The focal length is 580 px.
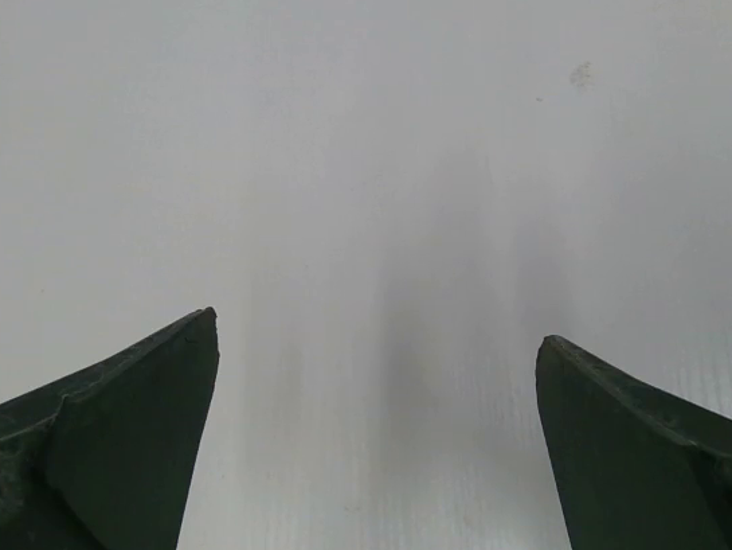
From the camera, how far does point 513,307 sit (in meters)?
0.246

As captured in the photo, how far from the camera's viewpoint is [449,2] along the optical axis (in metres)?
0.293

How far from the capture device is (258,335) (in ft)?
0.933

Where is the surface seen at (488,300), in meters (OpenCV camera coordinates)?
(0.053, 0.011, 0.250)

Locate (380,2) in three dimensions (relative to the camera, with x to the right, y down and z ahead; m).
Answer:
(0.008, -0.144, 0.307)

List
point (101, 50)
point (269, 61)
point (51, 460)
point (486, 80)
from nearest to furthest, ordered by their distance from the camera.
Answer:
point (51, 460) → point (486, 80) → point (269, 61) → point (101, 50)

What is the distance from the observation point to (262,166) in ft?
1.008

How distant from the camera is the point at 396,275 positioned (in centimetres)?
26.7

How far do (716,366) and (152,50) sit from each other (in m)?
0.344

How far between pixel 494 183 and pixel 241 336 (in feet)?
0.465

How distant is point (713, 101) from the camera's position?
0.779 feet

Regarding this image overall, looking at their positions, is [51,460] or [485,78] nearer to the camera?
[51,460]

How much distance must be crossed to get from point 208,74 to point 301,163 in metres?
0.089

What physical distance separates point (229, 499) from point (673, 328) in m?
0.207

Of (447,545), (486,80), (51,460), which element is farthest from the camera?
(486,80)

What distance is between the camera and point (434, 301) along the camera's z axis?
0.258 m

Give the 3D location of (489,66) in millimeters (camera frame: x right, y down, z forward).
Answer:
(59, -99, 276)

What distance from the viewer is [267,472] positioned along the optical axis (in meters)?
0.266

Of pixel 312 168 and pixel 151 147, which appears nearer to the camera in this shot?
pixel 312 168

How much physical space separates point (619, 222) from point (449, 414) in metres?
0.107

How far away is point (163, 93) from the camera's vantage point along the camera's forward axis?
34.5 centimetres

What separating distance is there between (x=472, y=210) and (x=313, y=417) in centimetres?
11.8

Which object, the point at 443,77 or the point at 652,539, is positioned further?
the point at 443,77
